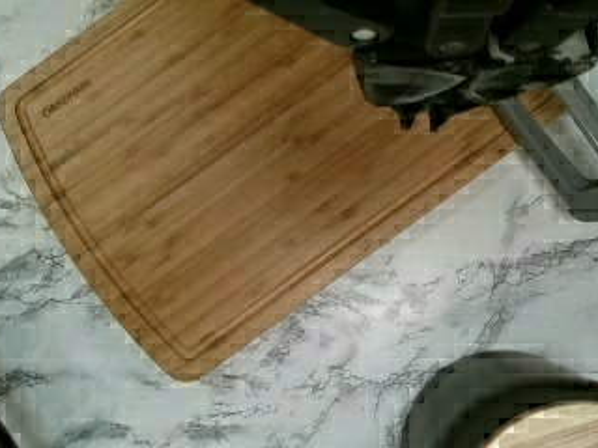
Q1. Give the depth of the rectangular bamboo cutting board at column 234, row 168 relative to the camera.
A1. About 476 mm

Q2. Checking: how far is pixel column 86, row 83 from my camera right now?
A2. About 494 mm

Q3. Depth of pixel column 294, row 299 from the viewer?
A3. About 462 mm

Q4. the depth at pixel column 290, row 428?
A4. About 471 mm

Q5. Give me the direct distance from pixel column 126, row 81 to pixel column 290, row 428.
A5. About 319 mm

